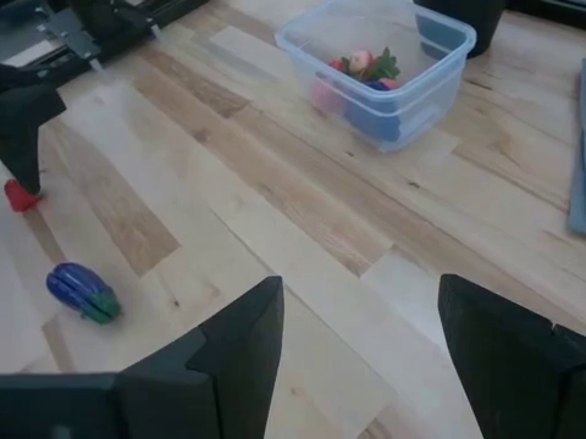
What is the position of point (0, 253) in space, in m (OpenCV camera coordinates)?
(-0.301, 0.035, 0.433)

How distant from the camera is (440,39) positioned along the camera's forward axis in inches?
14.49

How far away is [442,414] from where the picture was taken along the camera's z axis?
0.25 metres

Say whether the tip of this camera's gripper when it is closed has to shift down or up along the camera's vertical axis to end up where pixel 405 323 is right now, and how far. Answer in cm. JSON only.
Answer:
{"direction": "down", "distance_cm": 5.8}

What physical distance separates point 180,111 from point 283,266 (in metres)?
0.28

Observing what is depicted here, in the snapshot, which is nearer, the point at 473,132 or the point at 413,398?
the point at 413,398

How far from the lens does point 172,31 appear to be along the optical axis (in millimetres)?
647

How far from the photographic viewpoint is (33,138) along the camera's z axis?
1.387ft

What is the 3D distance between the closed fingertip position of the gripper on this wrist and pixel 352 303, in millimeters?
205

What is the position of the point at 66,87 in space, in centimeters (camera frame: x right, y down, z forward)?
(-33.4, -19.6, 61.5)

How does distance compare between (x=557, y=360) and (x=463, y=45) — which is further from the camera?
(x=463, y=45)

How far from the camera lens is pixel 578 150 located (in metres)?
0.34

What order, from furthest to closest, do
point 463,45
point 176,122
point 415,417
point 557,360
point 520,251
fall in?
1. point 176,122
2. point 463,45
3. point 520,251
4. point 415,417
5. point 557,360

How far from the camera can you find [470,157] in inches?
14.26

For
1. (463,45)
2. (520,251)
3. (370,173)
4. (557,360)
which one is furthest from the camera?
(370,173)

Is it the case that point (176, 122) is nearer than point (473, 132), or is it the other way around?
point (473, 132)

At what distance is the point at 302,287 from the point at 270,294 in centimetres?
23.6

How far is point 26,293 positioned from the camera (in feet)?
1.28

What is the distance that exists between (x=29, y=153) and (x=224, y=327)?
43.6 centimetres

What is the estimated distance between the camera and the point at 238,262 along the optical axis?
354 millimetres

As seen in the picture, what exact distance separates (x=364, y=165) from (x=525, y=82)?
0.20 meters

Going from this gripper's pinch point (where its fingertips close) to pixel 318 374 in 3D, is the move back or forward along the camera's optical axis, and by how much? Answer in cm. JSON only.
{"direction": "forward", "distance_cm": 17.2}

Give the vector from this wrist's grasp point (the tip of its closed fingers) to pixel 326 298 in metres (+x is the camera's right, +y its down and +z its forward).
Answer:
(0.008, 0.043, 0.206)

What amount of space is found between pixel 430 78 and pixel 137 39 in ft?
1.65

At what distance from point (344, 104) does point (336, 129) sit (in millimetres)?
53

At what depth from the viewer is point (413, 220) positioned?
33.7 cm

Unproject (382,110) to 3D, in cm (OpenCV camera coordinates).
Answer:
(7.6, -9.2, 33.1)
